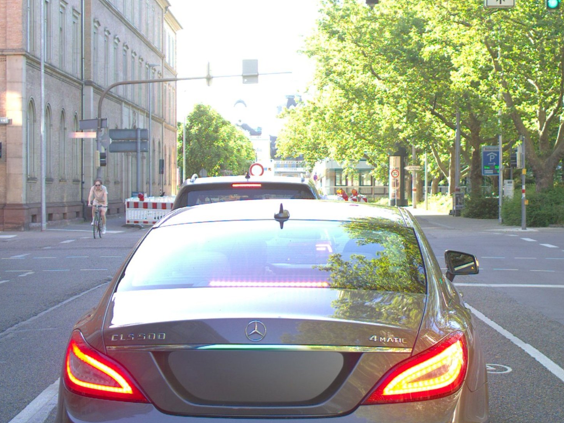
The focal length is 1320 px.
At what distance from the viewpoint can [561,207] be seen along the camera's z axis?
166ft

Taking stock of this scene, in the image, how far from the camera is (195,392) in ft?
16.3

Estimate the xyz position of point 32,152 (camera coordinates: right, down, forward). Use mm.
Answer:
(-8349, -1971, 44466)

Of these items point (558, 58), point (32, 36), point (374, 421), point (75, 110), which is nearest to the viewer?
point (374, 421)

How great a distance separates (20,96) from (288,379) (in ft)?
133

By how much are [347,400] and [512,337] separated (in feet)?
28.6

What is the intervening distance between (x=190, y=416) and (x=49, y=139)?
141ft

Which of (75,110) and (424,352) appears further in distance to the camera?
(75,110)

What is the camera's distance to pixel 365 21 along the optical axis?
233 feet

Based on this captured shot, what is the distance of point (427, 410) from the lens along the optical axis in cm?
500

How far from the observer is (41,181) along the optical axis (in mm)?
45694

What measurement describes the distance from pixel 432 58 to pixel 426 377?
60831 millimetres

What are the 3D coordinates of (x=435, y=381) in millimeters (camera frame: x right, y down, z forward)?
(590, 648, 5078)

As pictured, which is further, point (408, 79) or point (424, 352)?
point (408, 79)

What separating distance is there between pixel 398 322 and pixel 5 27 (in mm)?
41082

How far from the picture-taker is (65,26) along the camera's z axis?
50.1m

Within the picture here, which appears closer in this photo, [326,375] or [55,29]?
[326,375]

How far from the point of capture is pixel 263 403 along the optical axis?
16.4ft

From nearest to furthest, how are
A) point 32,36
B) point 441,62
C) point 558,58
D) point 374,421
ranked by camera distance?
point 374,421 < point 32,36 < point 558,58 < point 441,62

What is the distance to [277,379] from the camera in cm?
506

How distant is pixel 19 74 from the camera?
44423 mm

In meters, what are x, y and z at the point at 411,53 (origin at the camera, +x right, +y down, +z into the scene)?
(6.52, -7.91, 66.56)

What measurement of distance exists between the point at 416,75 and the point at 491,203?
24.9 ft
